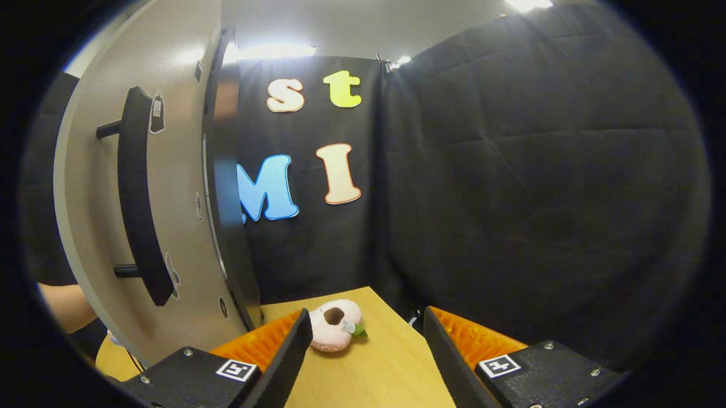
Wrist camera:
In three-dimensional space, how far apart are the cabinet door at (179,232) and point (414,115)? Measure in cm.
Roughly 97.7 cm.
Is point (414,115) set back farther from the camera than point (216,187)?
Yes.
From the camera, how far is the cabinet door at (179,232)? Measure in cm.
Roughly 20.8 cm.
